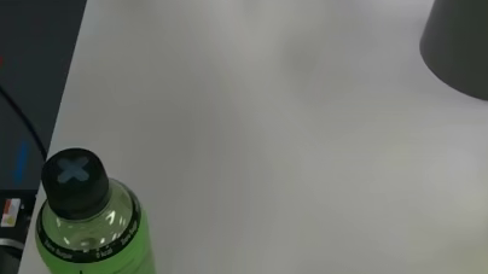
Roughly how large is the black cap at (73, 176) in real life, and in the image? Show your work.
Actual size: about 3.4 cm
Opposite edges: (66, 150), (85, 217)
Size in pixels = sqrt((85 - 66)^2 + (217 - 150)^2) = 70 px
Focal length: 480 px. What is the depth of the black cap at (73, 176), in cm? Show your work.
Distance = focal length * actual size / size in pixels = 480 * 3.4 / 70 = 23.3 cm
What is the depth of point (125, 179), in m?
0.470
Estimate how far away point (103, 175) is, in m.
0.232
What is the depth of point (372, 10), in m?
0.666
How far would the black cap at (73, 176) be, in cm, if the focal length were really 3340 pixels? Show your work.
Distance = focal length * actual size / size in pixels = 3340 * 3.4 / 70 = 162.2 cm
